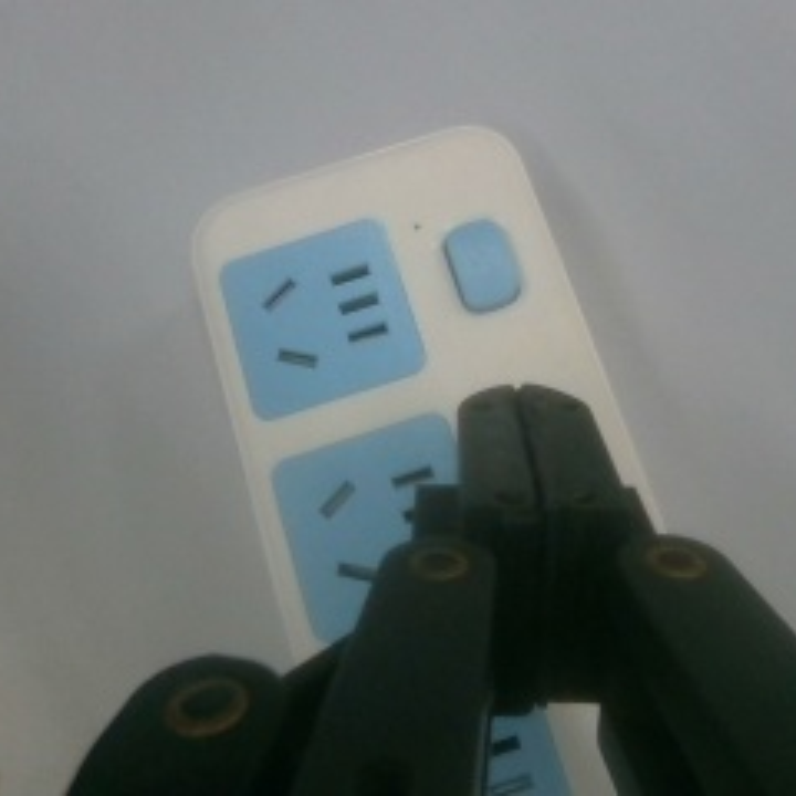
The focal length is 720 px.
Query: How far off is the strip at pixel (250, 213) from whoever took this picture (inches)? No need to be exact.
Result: The camera is separated from the strip at pixel (250, 213) by 6 in.
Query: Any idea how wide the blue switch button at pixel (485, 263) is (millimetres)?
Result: The blue switch button at pixel (485, 263) has a width of 13 mm.
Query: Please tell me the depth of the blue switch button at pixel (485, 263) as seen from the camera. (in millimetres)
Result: The camera is separated from the blue switch button at pixel (485, 263) by 143 mm.
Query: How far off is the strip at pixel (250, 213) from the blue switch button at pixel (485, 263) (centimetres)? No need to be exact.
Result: distance from the blue switch button at pixel (485, 263) to the strip at pixel (250, 213) is roughly 5 cm
